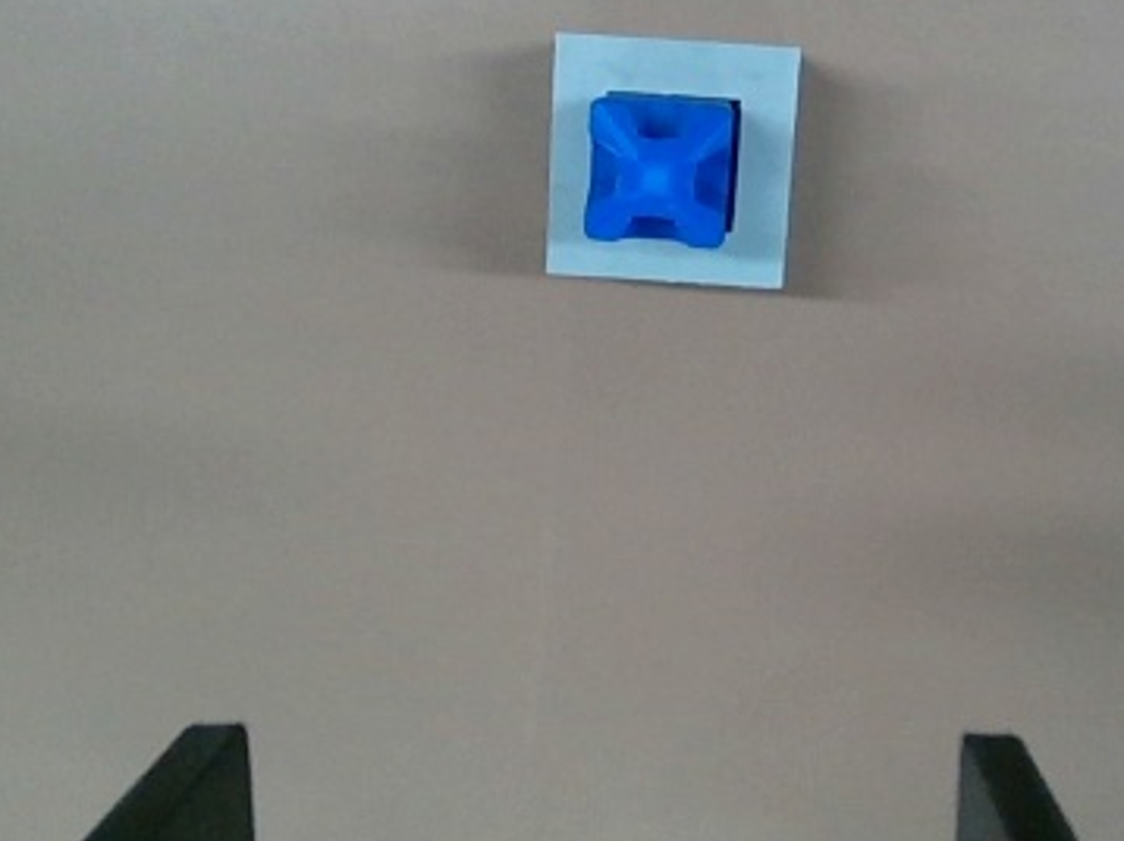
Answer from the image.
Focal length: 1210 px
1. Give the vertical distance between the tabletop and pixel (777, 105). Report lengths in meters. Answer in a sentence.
It's 0.080 metres up.
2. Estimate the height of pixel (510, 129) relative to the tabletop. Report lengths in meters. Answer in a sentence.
It's 0.000 metres up.
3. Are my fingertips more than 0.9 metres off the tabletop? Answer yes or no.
No.
